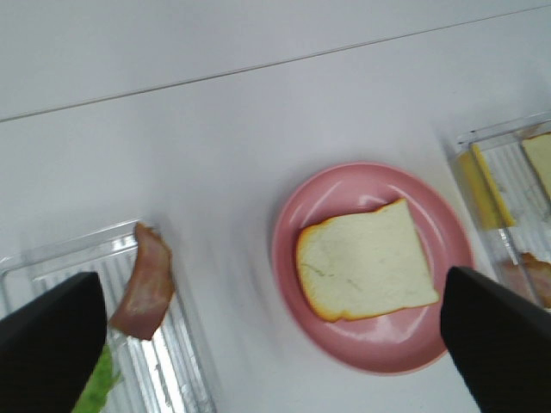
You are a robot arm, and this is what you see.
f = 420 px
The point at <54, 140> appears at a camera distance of 42.9 centimeters.
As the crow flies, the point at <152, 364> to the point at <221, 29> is 36.1 centimeters.
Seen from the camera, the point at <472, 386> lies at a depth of 10.8 centimeters.
